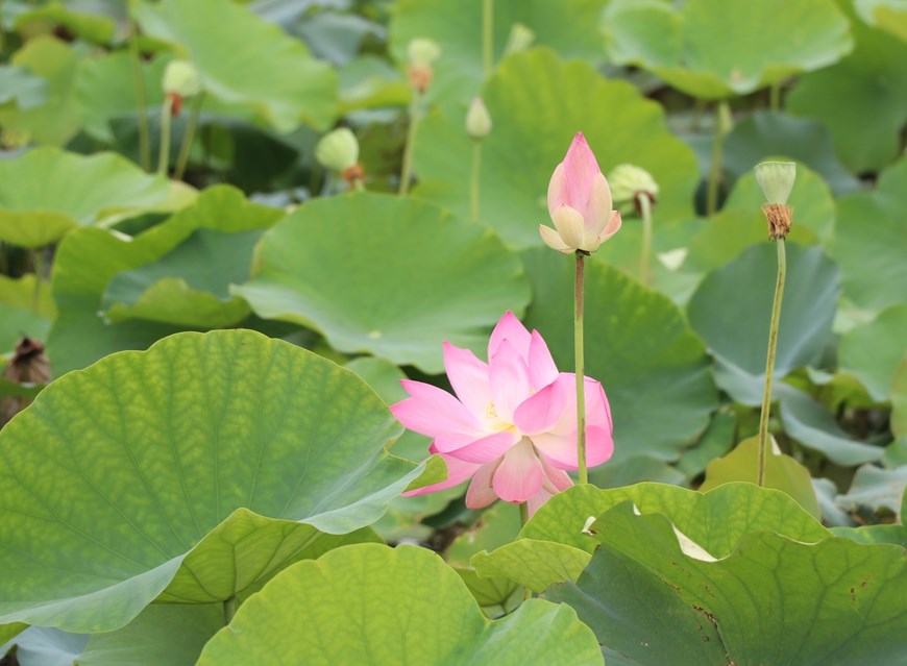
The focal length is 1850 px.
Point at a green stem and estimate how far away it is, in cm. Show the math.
Location: (770, 366)
Endpoints: (760, 485), (783, 239)
Size in pixels = √((783 − 760)² + (485 − 239)²) = 247 px
Actual size ≈ 23.8 cm
Distance = focal length × actual size / size in pixels = 1850 × 23.8 / 247 = 178.3 cm
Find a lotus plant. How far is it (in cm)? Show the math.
Location: (580, 241)
Endpoints: (580, 134), (580, 482)
Size in pixels = 482 − 134 = 348 px
Actual size ≈ 30.9 cm
Distance = focal length × actual size / size in pixels = 1850 × 30.9 / 348 = 164.3 cm
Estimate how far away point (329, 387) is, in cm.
185.1
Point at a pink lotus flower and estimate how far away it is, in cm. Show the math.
Location: (508, 420)
Endpoints: (393, 405), (610, 439)
Size in pixels = √((610 − 393)² + (439 − 405)²) = 220 px
Actual size ≈ 21.2 cm
Distance = focal length × actual size / size in pixels = 1850 × 21.2 / 220 = 178.3 cm
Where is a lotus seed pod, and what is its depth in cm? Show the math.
Location: (777, 195)
Endpoints: (775, 162), (779, 238)
Size in pixels = √((779 − 775)² + (238 − 162)²) = 76 px
Actual size ≈ 6.9 cm
Distance = focal length × actual size / size in pixels = 1850 × 6.9 / 76 = 168.0 cm
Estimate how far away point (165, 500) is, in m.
1.81
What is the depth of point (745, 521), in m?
1.71
